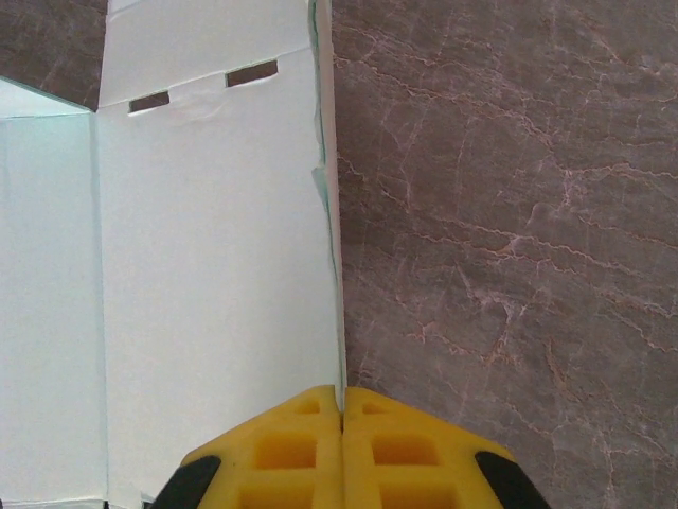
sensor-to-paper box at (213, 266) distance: 0.153 m
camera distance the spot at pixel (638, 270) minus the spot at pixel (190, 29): 0.032 m
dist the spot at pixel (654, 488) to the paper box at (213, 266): 0.202 m
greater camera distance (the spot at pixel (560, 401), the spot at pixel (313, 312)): The spot at pixel (560, 401)
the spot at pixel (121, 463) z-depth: 0.156 m
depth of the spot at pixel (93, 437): 0.158 m
